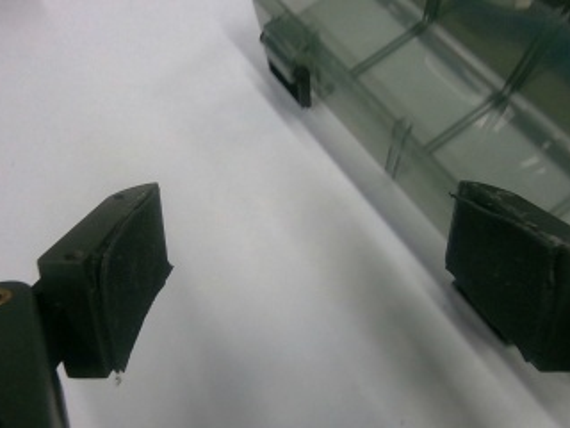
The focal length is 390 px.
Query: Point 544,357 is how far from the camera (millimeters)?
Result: 73
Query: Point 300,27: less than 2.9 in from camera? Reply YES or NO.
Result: NO
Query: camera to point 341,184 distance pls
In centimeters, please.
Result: 16.2
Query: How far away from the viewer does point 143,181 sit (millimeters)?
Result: 176
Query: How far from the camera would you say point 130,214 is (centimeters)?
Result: 8.2
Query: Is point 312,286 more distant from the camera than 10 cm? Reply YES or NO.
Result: YES
